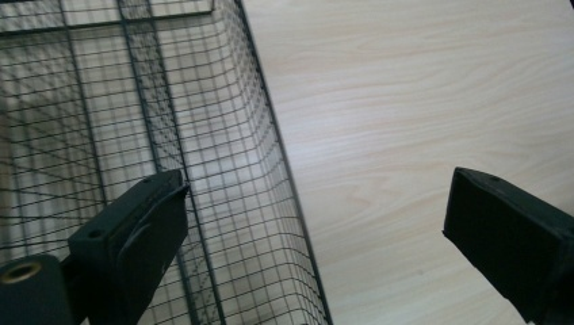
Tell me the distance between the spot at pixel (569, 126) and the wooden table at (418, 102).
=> 23.4 cm
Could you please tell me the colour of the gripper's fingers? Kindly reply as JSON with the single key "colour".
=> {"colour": "black"}
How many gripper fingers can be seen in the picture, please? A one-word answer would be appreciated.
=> Two
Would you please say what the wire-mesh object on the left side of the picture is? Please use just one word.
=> Basket
